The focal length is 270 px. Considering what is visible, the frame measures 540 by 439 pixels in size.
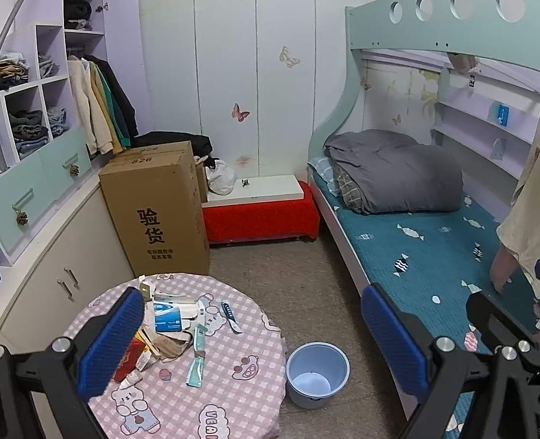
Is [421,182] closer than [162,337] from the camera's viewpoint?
No

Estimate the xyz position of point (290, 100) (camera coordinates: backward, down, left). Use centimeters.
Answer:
(-167.9, -80.2, -14.8)

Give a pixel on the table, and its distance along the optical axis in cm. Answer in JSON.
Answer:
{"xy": [185, 421], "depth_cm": 37.6}

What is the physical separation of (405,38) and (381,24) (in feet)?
0.812

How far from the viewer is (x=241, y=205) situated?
167.5 centimetres

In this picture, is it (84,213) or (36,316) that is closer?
(36,316)

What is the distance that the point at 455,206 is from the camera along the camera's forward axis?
1.445m

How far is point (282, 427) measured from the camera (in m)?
0.869

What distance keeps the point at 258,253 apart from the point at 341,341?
2.759 feet

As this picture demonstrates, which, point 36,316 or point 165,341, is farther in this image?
point 36,316

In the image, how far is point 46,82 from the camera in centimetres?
70.9

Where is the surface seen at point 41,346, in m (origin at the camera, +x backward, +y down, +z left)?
(-0.543, 0.422, 0.727)

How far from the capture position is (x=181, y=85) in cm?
150.9

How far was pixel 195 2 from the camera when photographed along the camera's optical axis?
1207mm

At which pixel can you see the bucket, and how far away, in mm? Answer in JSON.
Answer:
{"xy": [317, 373], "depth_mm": 1074}

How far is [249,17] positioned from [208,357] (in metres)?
1.775

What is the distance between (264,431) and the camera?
1.209ft

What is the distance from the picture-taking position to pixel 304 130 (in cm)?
181.1

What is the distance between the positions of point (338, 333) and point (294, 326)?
23.4 cm
